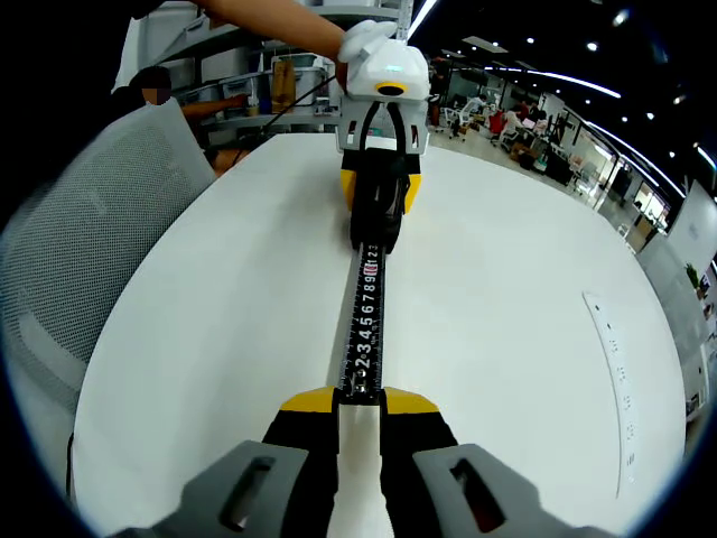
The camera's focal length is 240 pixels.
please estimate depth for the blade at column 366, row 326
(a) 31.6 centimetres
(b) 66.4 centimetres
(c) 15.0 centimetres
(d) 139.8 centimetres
(c) 15.0 centimetres
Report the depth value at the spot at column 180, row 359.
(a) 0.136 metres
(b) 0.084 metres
(a) 0.136 metres
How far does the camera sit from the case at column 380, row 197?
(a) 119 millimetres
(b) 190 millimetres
(b) 190 millimetres
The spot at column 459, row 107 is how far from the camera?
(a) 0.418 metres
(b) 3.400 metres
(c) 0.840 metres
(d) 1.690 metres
(b) 3.400 metres
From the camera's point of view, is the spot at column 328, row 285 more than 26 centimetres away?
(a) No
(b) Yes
(a) No
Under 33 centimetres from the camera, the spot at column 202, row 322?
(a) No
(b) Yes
(b) Yes
